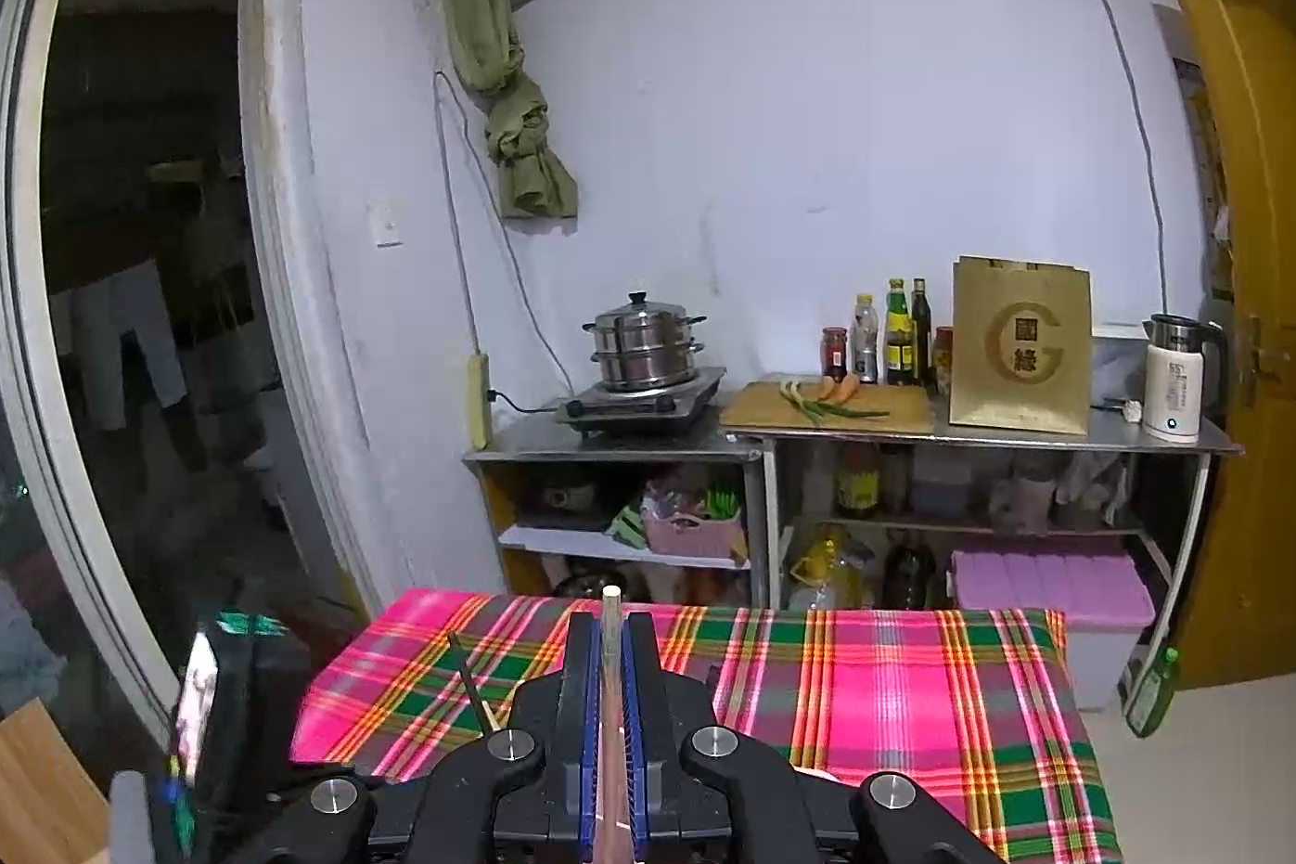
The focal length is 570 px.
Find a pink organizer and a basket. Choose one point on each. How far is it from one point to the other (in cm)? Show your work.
Pink organizer: pixel (1089, 583), depth ≈ 96.9 cm
Basket: pixel (672, 536), depth ≈ 128.0 cm
Difference across the image ≈ 99.9 cm
Depth difference = 128.0 - 96.9 = 31.1 cm
Total distance = √(difference across the image² + depth difference²) = √(99.9² + 31.1²) = 104.6 cm
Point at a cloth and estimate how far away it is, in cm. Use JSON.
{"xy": [960, 700], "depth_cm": 40.3}
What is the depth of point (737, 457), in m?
1.11
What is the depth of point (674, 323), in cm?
128.3
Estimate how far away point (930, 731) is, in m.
0.38
